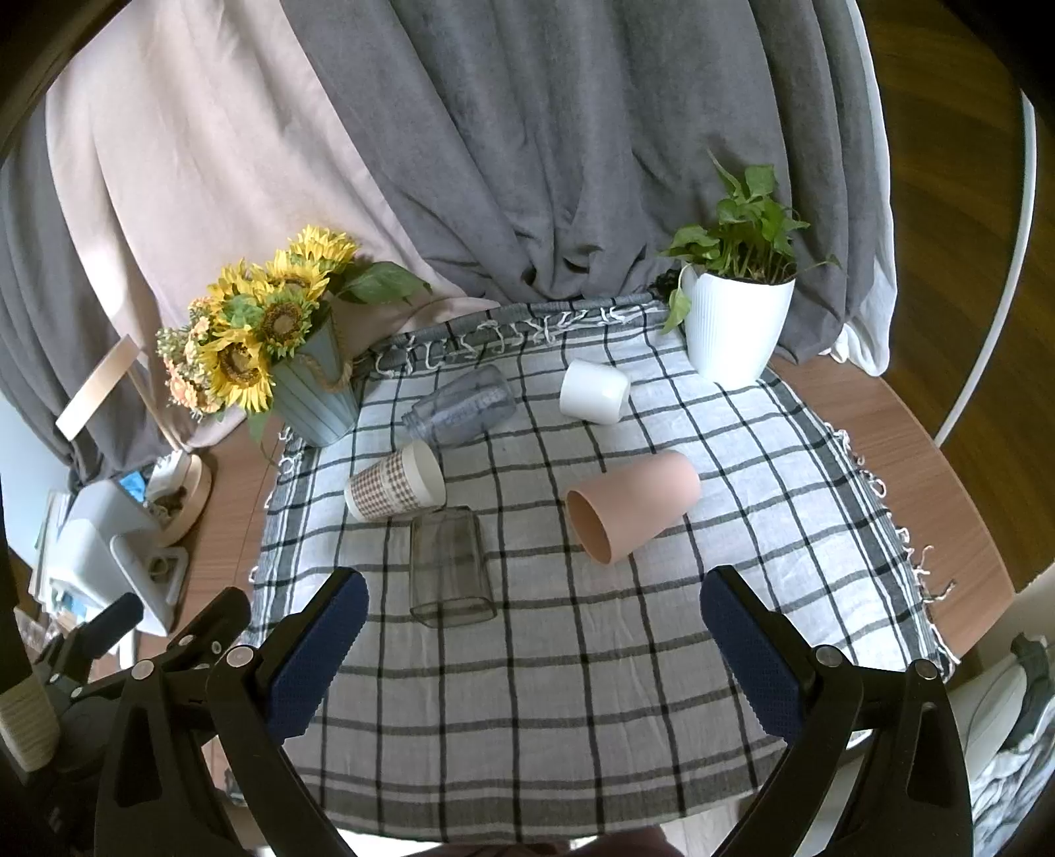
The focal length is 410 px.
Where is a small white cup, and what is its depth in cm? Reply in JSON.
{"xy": [595, 394], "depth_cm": 43.1}
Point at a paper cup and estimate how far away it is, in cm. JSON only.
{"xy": [404, 480], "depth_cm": 37.9}
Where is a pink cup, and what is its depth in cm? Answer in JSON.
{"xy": [617, 510], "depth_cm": 31.2}
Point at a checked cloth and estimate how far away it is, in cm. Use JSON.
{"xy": [591, 709], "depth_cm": 26.8}
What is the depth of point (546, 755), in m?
0.248
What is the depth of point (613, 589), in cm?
33.6
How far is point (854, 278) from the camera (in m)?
0.381
